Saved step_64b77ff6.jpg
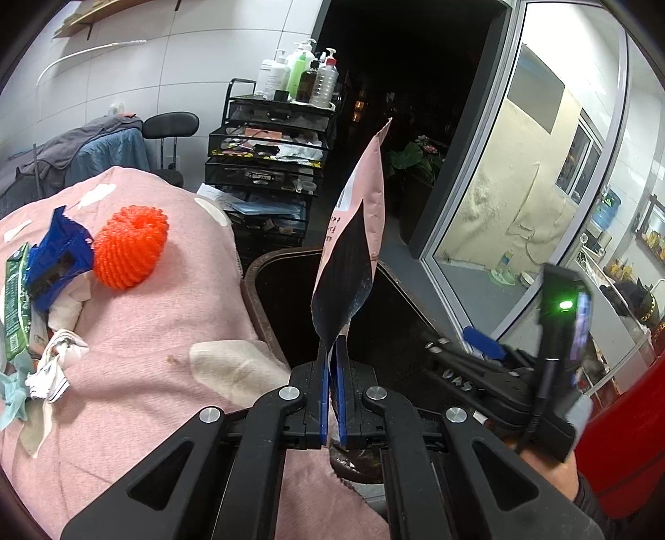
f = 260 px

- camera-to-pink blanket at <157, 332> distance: 0.138 meters
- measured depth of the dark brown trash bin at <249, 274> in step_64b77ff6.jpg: 0.288 meters
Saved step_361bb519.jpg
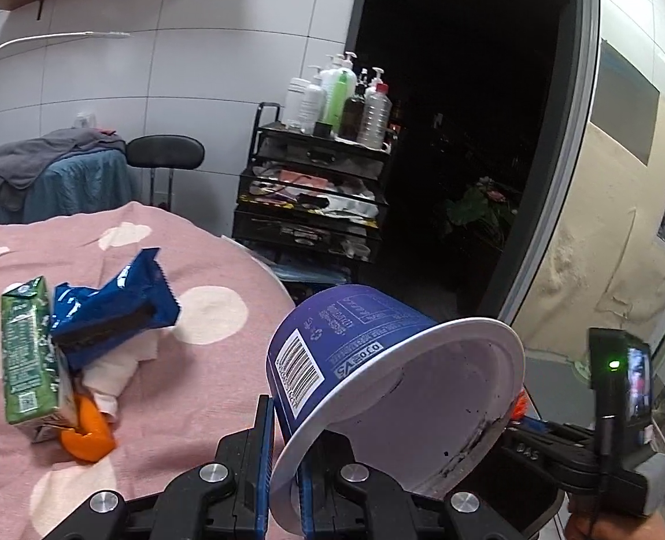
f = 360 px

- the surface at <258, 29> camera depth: 1.101 meters
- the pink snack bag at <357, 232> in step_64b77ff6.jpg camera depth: 0.096 meters
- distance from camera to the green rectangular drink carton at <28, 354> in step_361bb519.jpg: 0.168 meters
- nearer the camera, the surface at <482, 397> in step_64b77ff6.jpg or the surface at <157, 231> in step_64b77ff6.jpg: the surface at <482, 397> in step_64b77ff6.jpg
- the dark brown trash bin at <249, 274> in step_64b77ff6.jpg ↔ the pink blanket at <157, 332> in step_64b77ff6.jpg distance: 0.156 meters
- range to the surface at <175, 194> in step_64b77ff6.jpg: 0.290 meters
